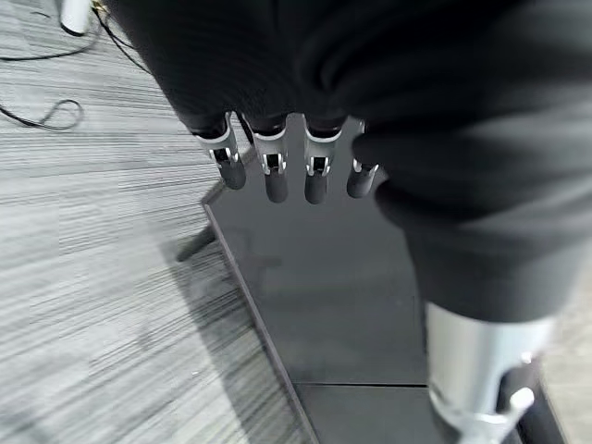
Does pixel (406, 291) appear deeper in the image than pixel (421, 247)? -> yep
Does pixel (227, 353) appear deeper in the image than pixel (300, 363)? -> yep
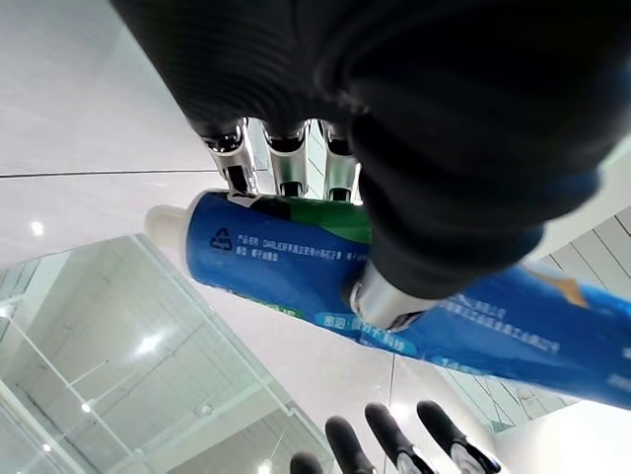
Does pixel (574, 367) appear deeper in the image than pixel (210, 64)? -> yep
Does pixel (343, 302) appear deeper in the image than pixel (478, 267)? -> yep
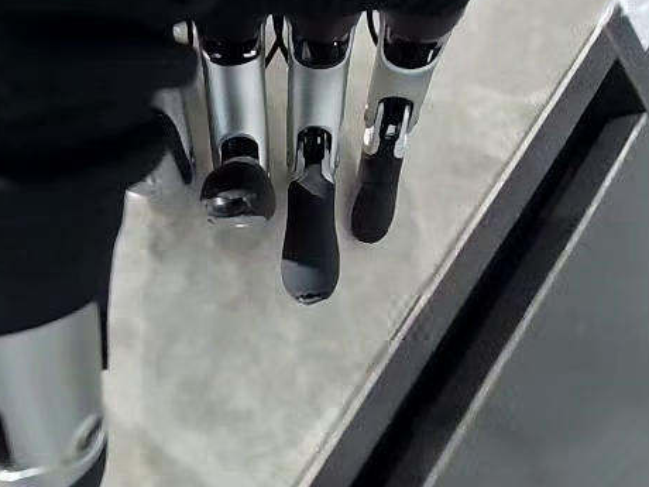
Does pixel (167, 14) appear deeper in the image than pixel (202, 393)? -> nope
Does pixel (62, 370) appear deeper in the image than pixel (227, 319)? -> nope
